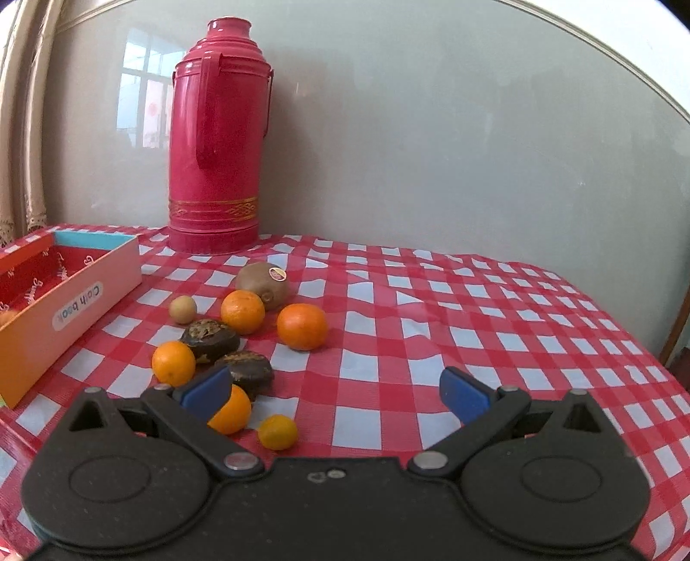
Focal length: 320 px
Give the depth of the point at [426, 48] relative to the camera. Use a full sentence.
Measured from the camera, the point at [426, 48] is 16.2 inches away.

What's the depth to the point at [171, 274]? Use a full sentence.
The distance from the camera to the point at [171, 274] is 14.0 inches.

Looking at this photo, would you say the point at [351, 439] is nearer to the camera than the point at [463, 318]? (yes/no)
Yes

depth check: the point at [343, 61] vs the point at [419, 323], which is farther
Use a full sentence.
Of the two, the point at [343, 61] and the point at [419, 323], the farther is the point at [343, 61].

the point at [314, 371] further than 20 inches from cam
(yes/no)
No

